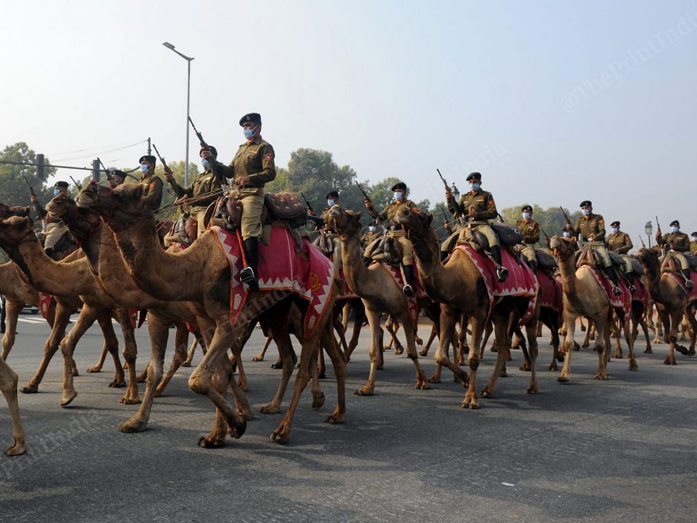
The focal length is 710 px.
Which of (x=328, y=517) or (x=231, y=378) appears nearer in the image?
(x=328, y=517)

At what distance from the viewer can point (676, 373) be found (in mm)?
14146

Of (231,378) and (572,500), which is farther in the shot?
(231,378)

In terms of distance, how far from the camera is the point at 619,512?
5.62 metres

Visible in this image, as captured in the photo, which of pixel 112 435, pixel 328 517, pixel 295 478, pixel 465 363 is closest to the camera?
pixel 328 517

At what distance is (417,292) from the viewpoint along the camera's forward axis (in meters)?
13.0

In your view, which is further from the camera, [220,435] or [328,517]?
[220,435]

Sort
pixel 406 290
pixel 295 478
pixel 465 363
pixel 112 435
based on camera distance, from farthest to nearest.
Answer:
pixel 465 363, pixel 406 290, pixel 112 435, pixel 295 478

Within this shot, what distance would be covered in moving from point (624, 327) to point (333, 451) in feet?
34.2

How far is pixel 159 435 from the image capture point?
779cm

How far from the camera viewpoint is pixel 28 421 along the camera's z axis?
8398mm

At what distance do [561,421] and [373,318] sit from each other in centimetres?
414

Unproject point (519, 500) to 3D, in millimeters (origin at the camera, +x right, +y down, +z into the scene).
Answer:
(1405, 1965, 5854)

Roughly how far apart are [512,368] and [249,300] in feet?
29.1

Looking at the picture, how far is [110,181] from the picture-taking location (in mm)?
9210

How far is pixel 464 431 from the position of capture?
841cm

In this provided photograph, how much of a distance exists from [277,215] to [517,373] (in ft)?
25.0

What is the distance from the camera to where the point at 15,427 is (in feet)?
22.4

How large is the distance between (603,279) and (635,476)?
328 inches

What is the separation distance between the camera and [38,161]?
98.7 ft

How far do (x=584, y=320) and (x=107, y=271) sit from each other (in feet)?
86.6

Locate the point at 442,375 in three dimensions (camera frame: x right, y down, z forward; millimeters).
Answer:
(1804, 2182, 13629)

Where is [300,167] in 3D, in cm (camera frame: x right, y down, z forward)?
(-502, -980, 7328)
